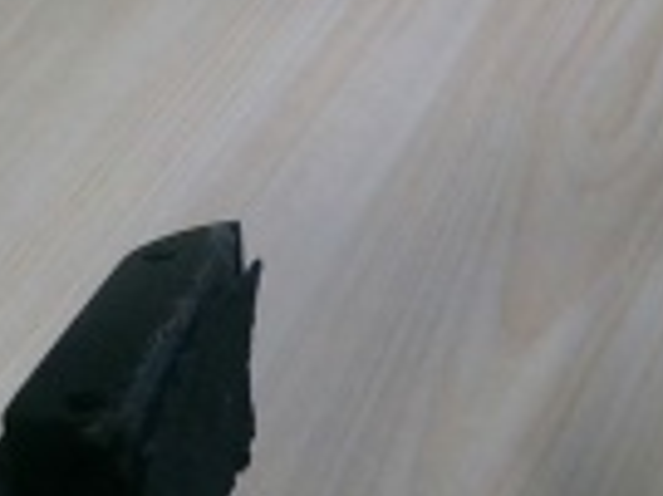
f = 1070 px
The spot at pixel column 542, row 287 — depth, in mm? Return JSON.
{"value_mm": 193}
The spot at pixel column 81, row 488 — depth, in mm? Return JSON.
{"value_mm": 72}
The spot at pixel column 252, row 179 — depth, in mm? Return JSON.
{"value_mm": 212}
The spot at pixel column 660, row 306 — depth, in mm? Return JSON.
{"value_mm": 189}
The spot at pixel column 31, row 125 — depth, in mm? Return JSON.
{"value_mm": 223}
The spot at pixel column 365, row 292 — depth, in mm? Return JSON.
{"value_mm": 195}
